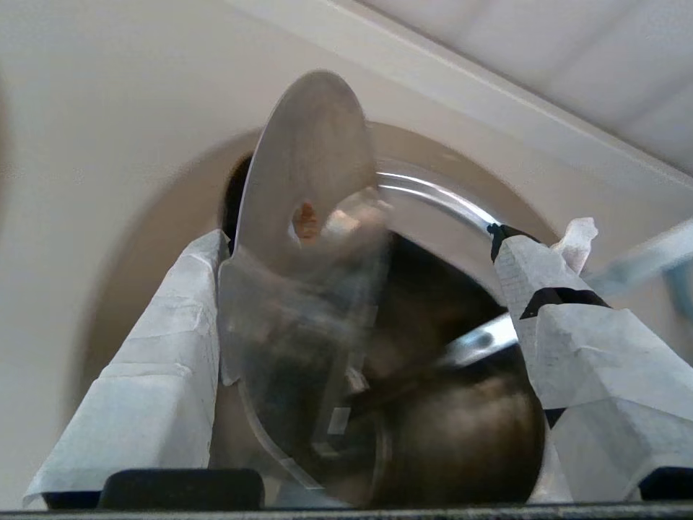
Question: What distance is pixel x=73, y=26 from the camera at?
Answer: 0.219 m

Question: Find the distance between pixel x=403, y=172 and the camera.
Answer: 0.262 m

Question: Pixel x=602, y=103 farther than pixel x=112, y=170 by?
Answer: 0.152 m

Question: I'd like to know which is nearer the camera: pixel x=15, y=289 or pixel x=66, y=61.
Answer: pixel x=15, y=289

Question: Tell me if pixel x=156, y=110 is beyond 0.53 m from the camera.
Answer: no

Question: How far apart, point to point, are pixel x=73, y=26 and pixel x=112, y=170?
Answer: 0.084 m

